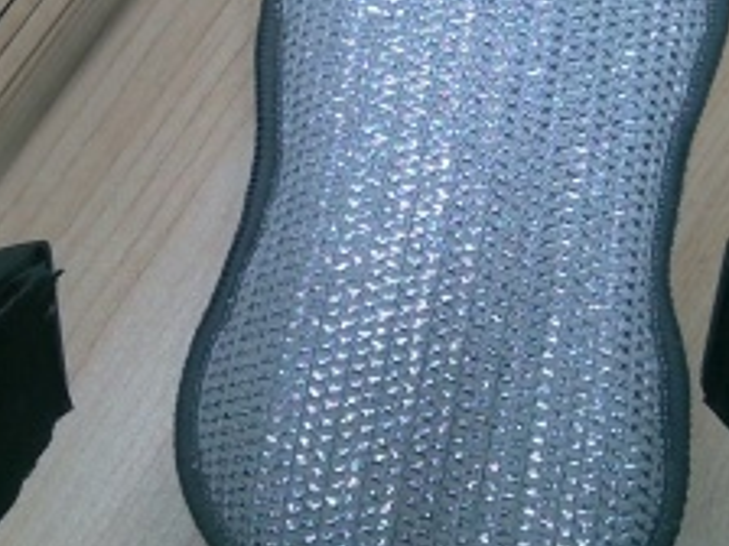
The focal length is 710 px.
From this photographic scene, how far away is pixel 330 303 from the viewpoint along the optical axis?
14.1 cm

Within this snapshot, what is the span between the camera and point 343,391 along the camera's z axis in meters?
0.139

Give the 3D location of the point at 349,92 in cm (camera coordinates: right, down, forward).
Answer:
(-0.3, -3.8, 14.5)

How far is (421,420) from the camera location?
0.453 ft

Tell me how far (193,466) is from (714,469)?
10.5 cm

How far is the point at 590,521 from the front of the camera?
0.135 meters

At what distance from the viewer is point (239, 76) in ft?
0.538

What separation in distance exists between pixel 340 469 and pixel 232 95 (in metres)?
0.088

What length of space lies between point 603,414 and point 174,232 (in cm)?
9.8

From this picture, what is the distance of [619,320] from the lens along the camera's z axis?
5.50 inches

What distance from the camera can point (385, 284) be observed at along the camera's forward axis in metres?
0.141

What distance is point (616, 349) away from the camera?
13.9 centimetres

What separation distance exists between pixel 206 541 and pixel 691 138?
12.8cm

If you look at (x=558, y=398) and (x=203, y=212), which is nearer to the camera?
(x=558, y=398)

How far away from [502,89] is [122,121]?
0.289ft

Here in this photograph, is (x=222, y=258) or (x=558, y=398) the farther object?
(x=222, y=258)

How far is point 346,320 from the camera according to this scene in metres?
0.140

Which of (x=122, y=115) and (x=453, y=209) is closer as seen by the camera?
(x=453, y=209)

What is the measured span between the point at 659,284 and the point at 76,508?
0.131 m

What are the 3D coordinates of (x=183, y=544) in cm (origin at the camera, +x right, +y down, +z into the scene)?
(-3.9, 5.8, 15.3)

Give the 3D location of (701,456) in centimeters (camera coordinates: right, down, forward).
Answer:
(6.7, 3.7, 15.0)
